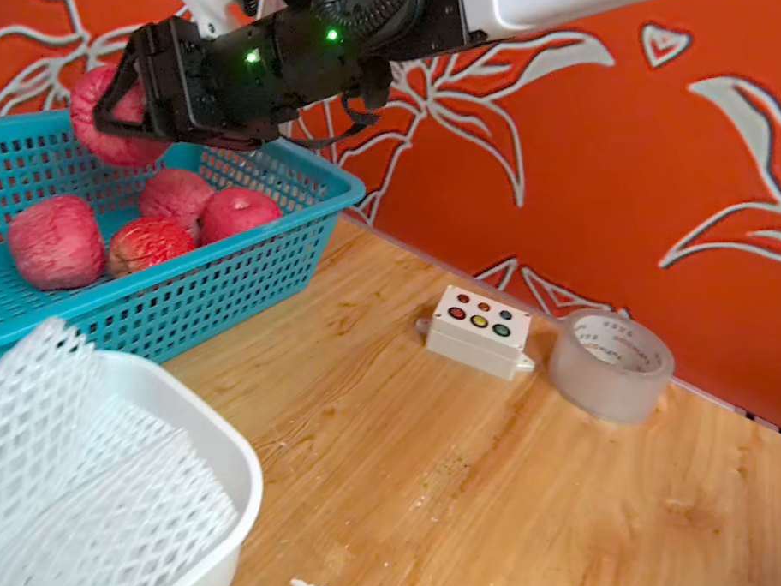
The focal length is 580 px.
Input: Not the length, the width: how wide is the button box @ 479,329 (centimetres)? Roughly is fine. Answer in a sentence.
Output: I'd put it at 8 cm.
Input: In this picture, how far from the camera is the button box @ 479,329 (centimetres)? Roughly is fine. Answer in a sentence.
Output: Its depth is about 50 cm.
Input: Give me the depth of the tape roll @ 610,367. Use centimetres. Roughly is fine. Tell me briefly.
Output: Maybe 47 cm.
